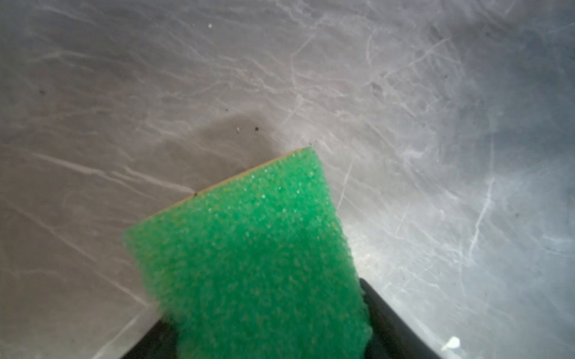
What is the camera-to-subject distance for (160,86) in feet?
0.338

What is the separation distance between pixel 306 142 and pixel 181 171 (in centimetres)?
6.8

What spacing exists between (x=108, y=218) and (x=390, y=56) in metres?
0.175

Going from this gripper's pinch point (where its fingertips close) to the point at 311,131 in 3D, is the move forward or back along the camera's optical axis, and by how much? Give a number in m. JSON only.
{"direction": "forward", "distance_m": 0.019}

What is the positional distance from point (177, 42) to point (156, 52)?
1.2 cm

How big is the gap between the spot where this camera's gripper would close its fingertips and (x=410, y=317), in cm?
9.0

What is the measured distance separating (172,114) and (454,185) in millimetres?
169

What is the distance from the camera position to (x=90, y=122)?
0.325ft

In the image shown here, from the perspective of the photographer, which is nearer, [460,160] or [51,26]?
[51,26]

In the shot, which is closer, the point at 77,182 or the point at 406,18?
the point at 77,182

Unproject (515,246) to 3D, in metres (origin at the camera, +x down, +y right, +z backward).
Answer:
(0.043, 0.154, -0.132)

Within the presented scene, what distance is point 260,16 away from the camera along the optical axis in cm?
10.9

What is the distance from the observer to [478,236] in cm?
12.8

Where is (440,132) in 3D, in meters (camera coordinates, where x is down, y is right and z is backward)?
(-0.025, 0.098, -0.124)

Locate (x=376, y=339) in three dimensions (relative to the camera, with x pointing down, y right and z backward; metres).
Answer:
(0.056, 0.035, -0.073)

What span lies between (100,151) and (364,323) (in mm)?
137

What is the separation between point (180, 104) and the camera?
0.342ft

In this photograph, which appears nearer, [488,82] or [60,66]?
[60,66]

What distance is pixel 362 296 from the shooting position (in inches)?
3.23

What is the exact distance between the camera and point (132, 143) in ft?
0.334

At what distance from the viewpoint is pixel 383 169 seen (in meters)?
0.119

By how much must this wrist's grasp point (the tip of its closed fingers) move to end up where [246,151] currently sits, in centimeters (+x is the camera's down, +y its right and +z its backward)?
(-6.3, -1.7, -1.5)

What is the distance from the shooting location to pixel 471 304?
12.8 centimetres

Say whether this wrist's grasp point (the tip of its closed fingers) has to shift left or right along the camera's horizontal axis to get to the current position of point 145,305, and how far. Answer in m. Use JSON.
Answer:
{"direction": "left", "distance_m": 0.068}
